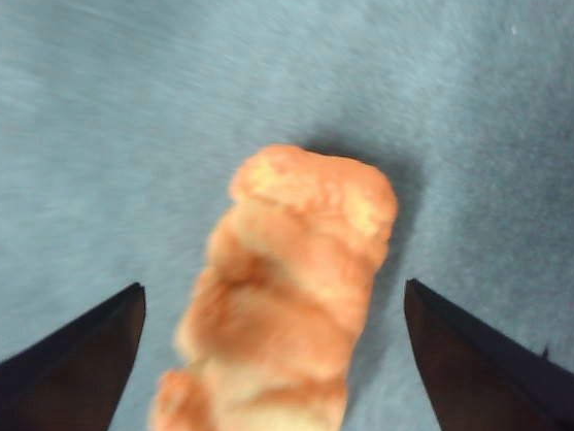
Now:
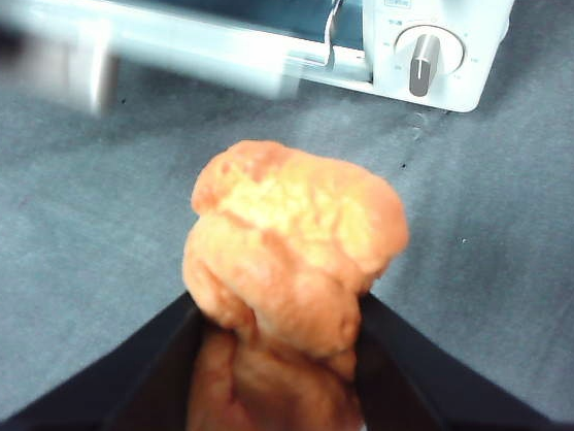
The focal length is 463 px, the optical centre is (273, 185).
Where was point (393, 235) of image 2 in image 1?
moved
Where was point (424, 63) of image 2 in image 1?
out of view
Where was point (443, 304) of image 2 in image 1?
[479, 130]
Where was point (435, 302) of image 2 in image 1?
[466, 129]
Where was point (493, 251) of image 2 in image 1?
[561, 39]
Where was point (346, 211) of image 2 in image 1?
moved
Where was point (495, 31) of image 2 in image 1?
out of view
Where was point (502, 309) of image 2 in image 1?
out of view
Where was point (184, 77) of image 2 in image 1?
out of view
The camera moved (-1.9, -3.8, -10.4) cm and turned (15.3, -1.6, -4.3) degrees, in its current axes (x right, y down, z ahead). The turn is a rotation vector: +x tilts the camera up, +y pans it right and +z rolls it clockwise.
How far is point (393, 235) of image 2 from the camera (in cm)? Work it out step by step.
Match in image 1: it moved, so can't triangulate
Estimated depth ≈ 11.3 cm
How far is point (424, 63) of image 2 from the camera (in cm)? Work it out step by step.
Match in image 1: out of view, so can't triangulate
Estimated depth ≈ 23.5 cm
